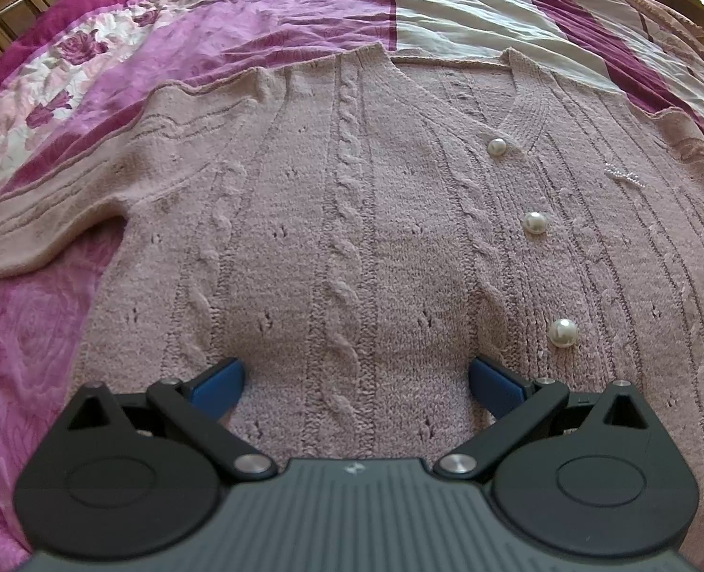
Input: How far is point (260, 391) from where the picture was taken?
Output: About 143 mm
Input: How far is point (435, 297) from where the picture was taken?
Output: About 163 mm
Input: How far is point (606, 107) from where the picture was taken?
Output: About 252 mm
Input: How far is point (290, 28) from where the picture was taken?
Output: About 353 mm
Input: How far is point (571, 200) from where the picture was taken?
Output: About 193 mm
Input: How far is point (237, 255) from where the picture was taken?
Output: About 176 mm
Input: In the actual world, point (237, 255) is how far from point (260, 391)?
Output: About 73 mm
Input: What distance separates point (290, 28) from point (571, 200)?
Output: About 386 mm
